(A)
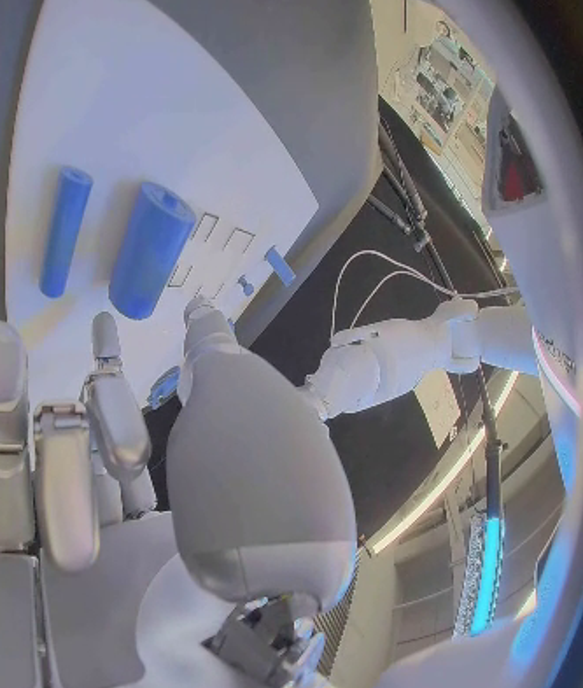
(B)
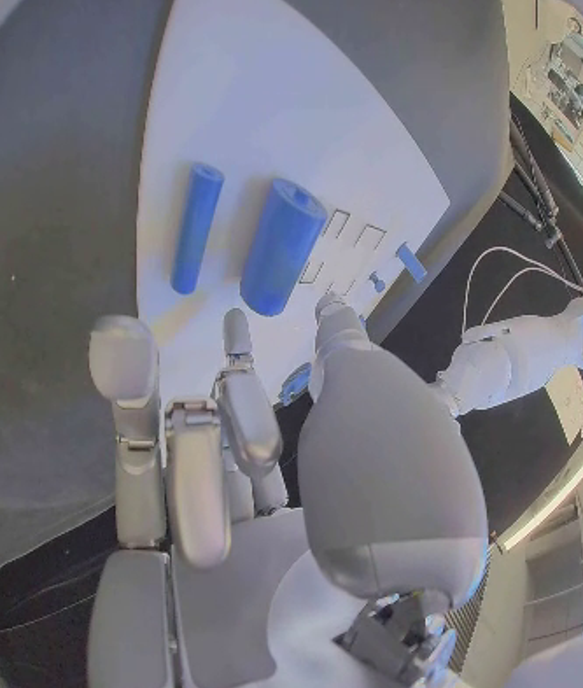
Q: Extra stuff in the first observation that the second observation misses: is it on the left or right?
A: Right
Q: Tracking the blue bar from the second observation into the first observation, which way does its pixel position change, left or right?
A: Left
